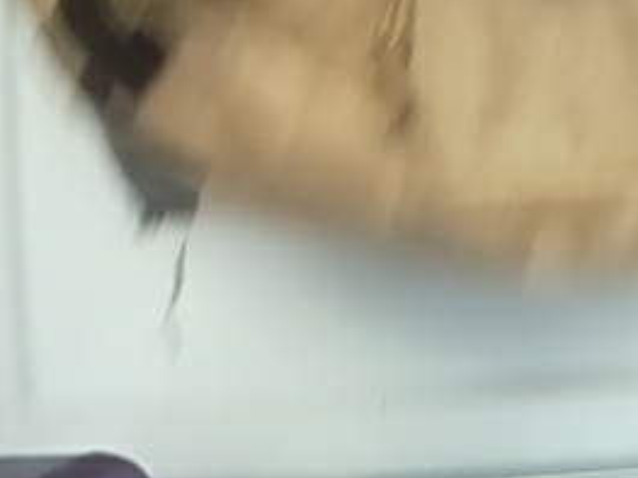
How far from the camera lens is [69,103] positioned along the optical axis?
0.299 metres

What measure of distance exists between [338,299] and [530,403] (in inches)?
2.92

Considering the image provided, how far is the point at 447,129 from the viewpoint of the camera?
270 millimetres

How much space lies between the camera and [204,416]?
28.5 centimetres

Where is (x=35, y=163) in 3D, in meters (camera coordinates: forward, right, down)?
(0.301, -0.102, -0.027)

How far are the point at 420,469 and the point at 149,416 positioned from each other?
96 millimetres

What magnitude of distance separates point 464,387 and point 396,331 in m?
0.030

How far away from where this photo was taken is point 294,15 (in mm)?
280

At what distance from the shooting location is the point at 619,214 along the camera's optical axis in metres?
0.145

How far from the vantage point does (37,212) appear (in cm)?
30.0

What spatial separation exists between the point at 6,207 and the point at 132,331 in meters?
0.065

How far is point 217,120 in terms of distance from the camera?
168 mm

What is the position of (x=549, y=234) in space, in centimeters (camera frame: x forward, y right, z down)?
(14.7, 4.3, -0.1)

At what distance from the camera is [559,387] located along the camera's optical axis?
262 millimetres

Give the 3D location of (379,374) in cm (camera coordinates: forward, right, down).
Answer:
(27.4, 2.0, 4.6)

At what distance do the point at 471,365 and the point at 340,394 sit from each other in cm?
4.6

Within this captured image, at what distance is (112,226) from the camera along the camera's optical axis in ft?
0.965
